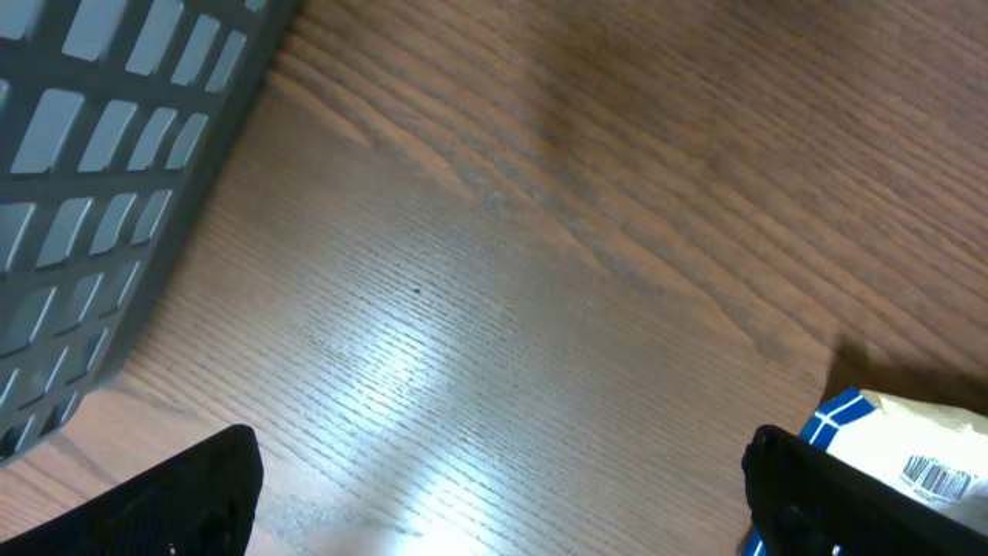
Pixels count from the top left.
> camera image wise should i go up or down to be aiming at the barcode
down
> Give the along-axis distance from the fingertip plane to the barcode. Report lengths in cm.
11.0
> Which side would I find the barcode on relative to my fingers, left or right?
right
